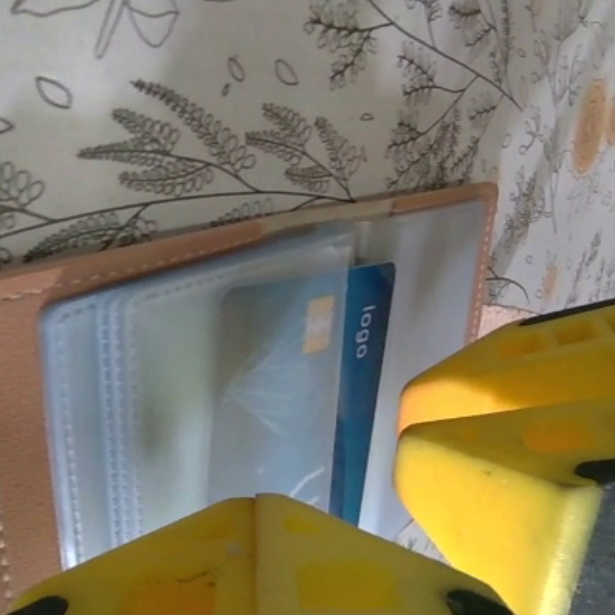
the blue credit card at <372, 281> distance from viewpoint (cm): 14
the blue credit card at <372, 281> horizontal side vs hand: right
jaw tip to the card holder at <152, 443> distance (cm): 2
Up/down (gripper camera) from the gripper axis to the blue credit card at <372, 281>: up
